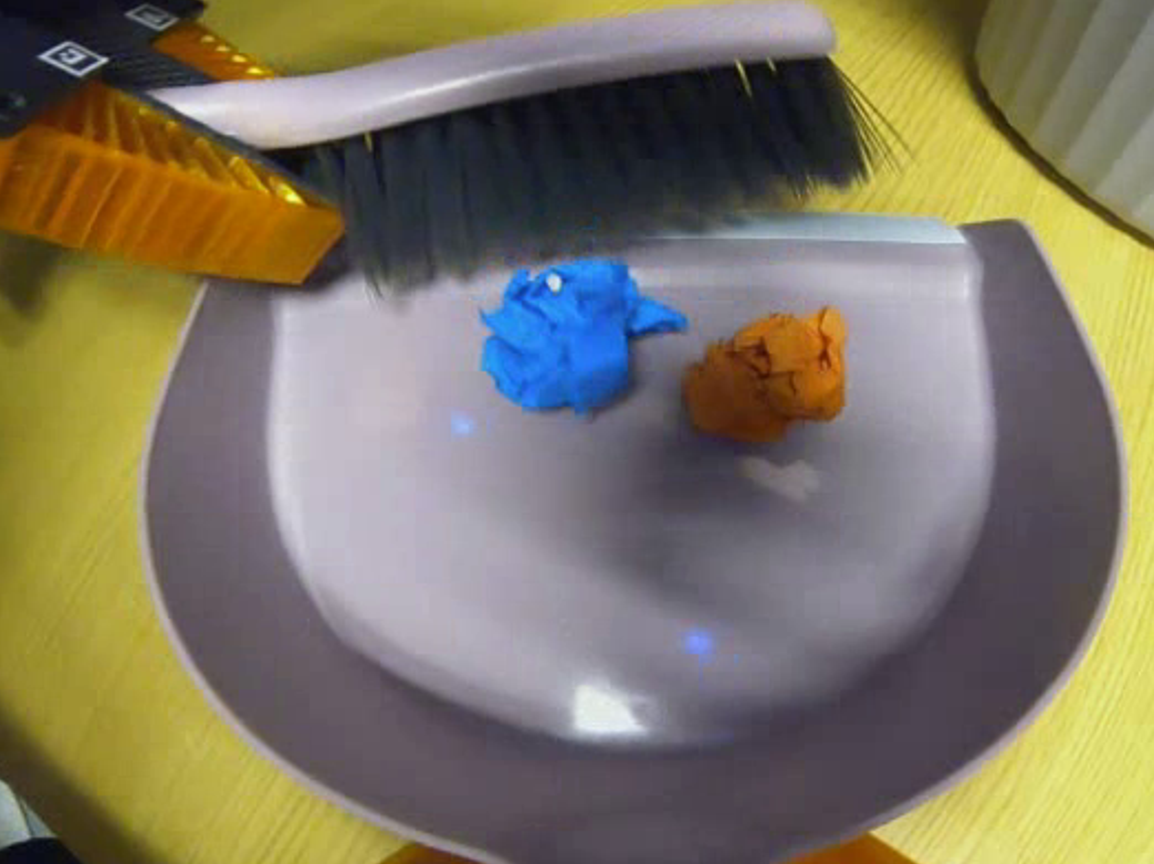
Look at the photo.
Sliding the orange scrap near 761,385 over to the lilac dustpan would move it in the image in this vertical direction: down.
With the orange scrap near 761,385 as the reference, the blue scrap near 564,323 lies to the left in the picture.
Along the image's vertical axis, the blue scrap near 564,323 is displaced from the lilac dustpan in this direction: up.
